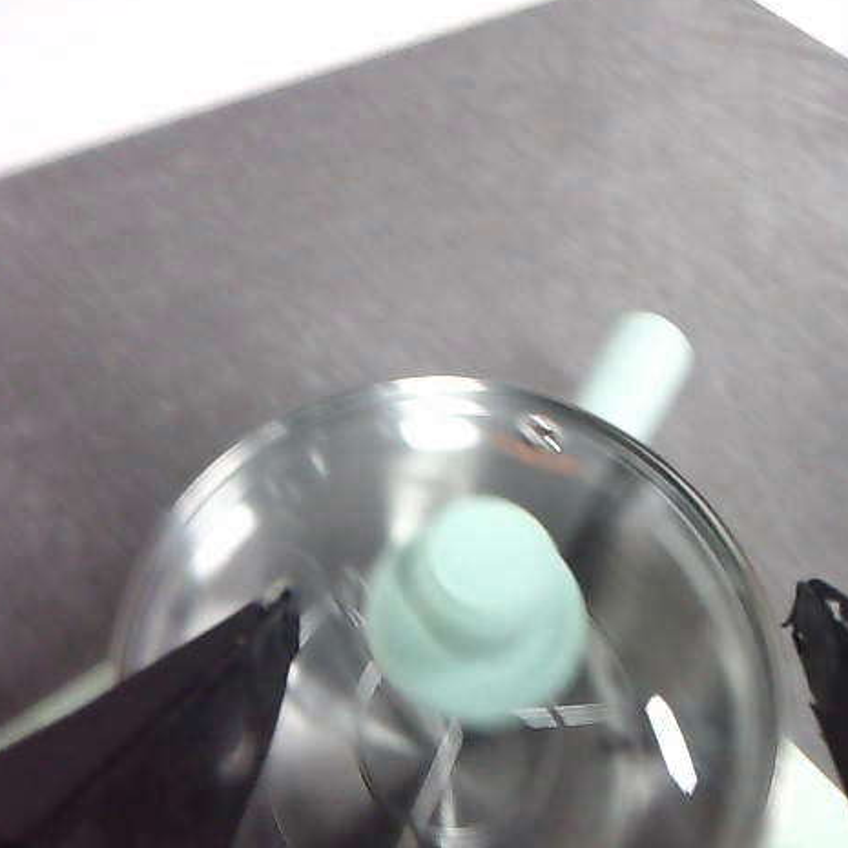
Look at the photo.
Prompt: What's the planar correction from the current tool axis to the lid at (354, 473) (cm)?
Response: Left: 5.5 cm, down: 2.6 cm

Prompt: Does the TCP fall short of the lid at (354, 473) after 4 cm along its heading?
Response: Yes

